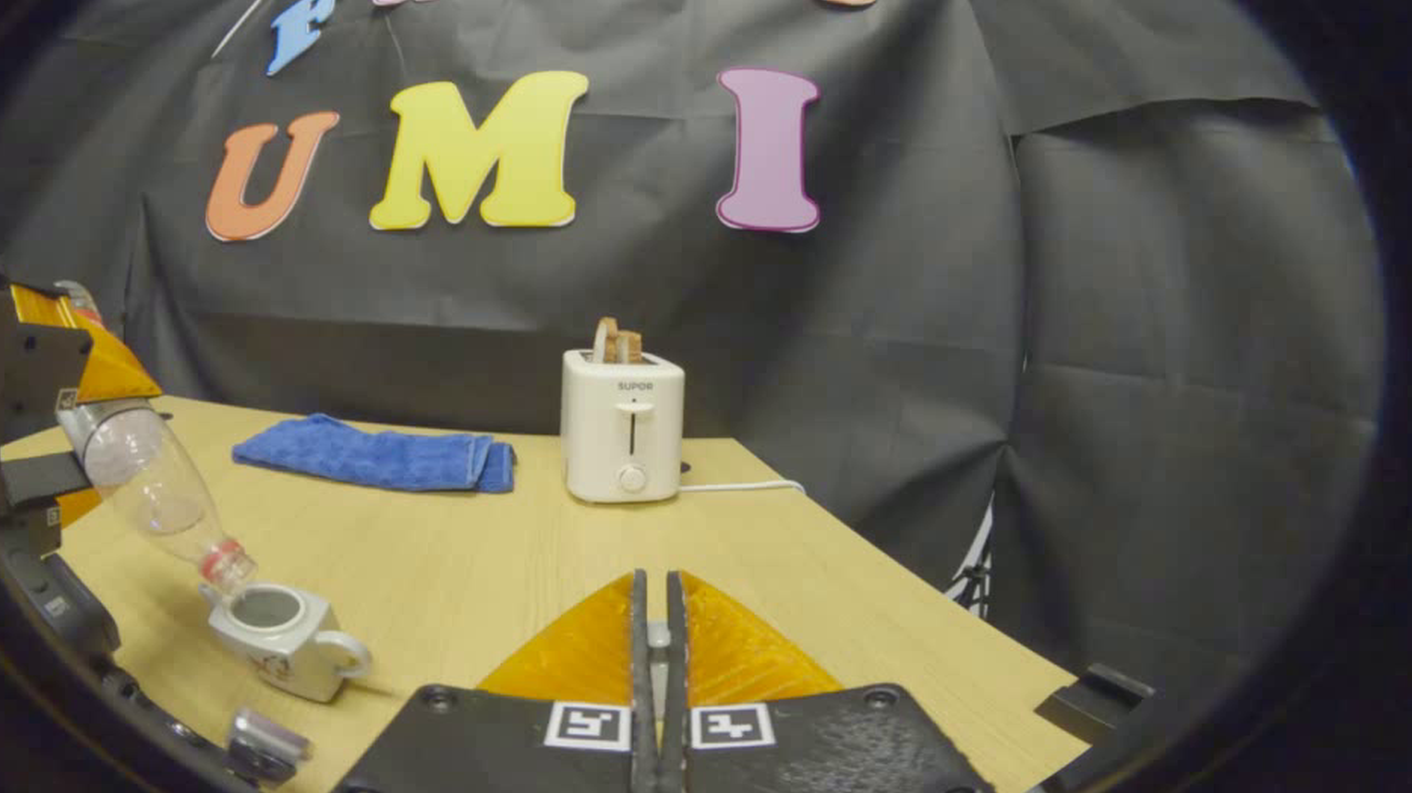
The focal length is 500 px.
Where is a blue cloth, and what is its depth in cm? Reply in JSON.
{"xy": [374, 455], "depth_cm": 52.0}
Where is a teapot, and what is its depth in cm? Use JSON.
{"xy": [283, 633], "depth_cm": 14.7}
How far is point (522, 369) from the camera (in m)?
0.703
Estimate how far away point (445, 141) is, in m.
0.618
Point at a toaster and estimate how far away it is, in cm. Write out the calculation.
Position in the image: (623, 425)
Opposite edges: (559, 423), (680, 428)
Size in pixels = sqrt((680 - 559)^2 + (428 - 423)^2) = 121 px
Physical size: about 12.4 cm
Distance = focal length * physical size / size in pixels = 500 * 12.4 / 121 = 51.2 cm
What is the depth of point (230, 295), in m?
0.623
